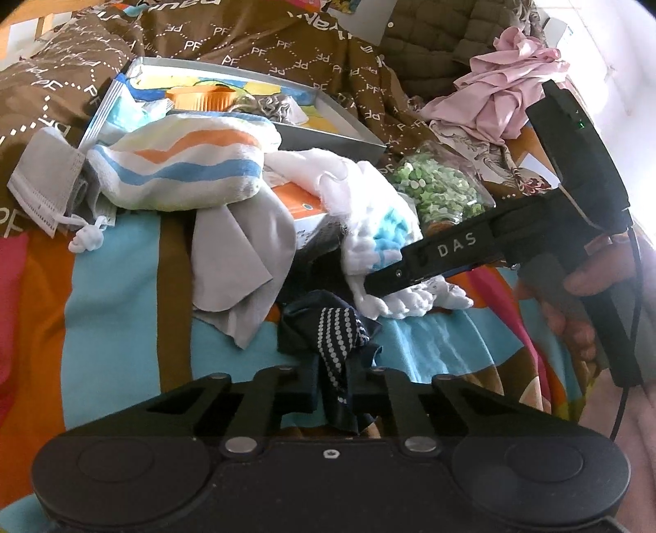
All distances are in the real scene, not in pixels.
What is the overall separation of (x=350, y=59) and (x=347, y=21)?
1.974 feet

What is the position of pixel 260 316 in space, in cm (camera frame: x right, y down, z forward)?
(-3.6, 1.6, 15.0)

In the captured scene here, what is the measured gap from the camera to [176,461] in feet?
0.162

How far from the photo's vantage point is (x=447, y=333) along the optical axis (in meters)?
0.230

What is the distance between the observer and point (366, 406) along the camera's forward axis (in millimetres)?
94

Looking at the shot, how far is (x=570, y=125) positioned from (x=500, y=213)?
6.7cm

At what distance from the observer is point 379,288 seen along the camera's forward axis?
196 millimetres

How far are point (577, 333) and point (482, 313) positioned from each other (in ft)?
0.424

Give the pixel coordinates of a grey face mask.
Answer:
(40, 181)

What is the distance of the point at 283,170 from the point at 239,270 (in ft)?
0.312

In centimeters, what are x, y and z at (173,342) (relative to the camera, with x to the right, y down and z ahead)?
(-6.8, 2.5, 11.7)

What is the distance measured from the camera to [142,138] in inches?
6.24

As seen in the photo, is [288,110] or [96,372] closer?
[96,372]

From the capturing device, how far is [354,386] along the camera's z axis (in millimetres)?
99

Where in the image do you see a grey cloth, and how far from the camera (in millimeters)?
(242,254), 150 millimeters

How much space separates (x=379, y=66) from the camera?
681 millimetres

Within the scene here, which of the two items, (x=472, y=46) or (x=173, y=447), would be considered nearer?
(x=173, y=447)

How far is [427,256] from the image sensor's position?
17.5 centimetres
